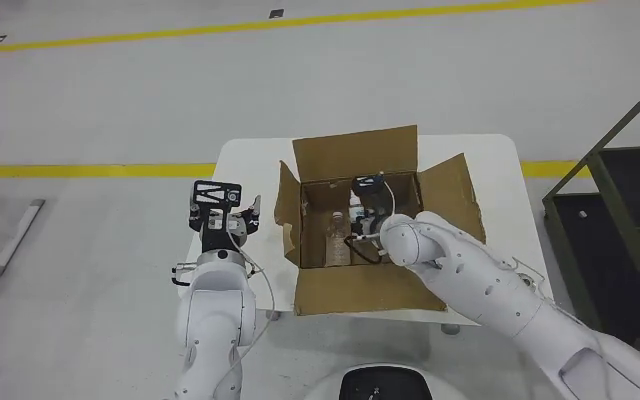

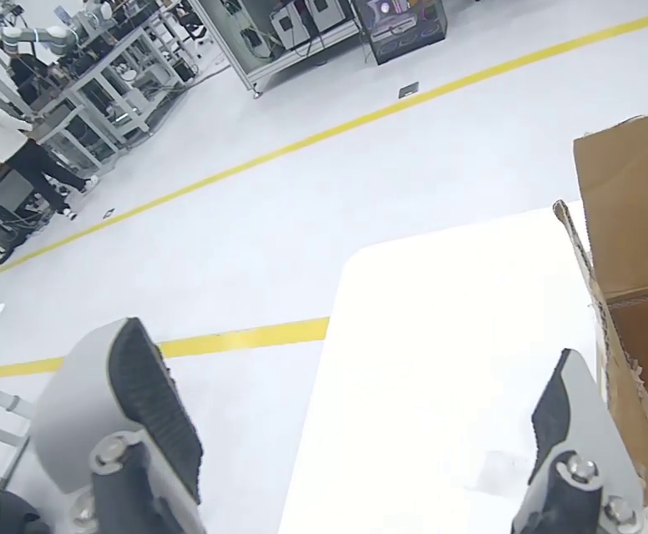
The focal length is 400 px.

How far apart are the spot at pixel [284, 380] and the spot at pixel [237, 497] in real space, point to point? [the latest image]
about 0.41 m

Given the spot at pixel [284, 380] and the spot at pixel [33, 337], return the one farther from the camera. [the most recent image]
the spot at pixel [33, 337]

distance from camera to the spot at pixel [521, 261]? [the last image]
about 0.53 m

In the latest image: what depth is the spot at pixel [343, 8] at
about 3.01 m

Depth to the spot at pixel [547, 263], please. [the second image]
about 0.51 m

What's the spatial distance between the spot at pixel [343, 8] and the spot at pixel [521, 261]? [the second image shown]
about 3.06 m

